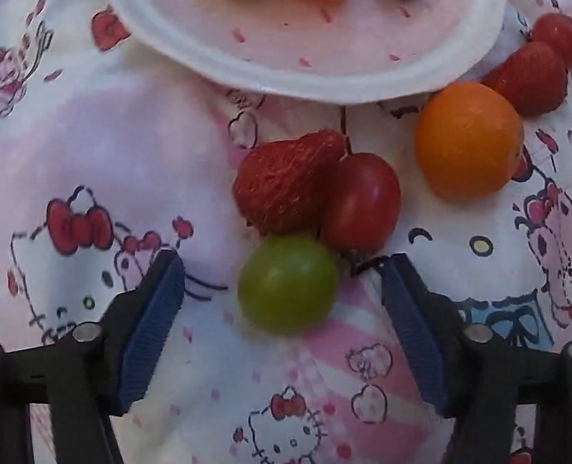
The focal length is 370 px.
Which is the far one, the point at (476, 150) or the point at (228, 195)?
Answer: the point at (228, 195)
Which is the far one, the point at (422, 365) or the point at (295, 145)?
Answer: the point at (295, 145)
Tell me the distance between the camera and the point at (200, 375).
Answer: ~0.119 m
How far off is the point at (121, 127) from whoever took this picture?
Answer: ~0.118 m
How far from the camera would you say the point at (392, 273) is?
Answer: ~0.105 m
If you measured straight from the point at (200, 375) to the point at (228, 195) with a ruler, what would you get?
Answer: ~0.064 m
